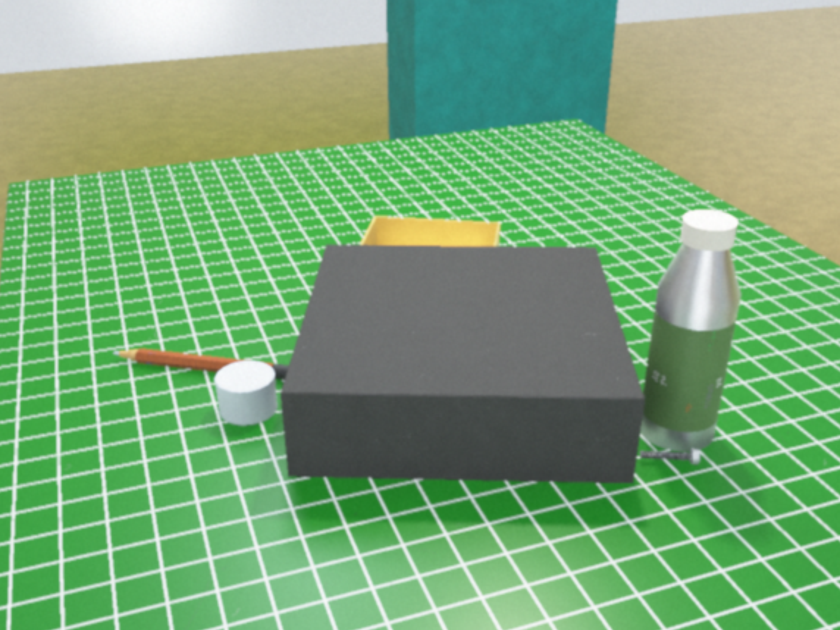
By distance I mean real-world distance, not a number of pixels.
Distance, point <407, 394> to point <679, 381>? 17cm.
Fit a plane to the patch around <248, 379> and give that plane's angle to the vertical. 90°.
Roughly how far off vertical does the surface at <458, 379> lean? 90°.
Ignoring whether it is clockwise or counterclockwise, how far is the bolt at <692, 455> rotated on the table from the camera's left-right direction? 4°.
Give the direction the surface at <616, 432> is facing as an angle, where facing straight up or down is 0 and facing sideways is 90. 90°.
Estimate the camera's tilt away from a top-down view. 62°.
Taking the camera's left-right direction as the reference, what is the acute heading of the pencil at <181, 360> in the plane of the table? 12°.
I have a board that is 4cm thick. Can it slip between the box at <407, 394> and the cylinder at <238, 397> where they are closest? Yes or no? No.
